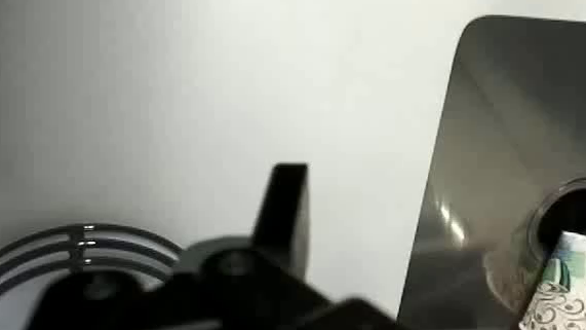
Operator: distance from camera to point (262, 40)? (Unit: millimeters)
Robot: 437 millimeters
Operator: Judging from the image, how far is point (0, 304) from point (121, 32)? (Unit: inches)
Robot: 7.3 inches
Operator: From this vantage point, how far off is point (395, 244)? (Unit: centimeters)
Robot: 54.1 centimeters
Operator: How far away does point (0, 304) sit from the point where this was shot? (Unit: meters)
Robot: 0.479 meters
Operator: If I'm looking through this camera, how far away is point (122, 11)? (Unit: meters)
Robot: 0.411 meters
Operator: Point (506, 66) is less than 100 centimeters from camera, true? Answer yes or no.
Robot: Yes
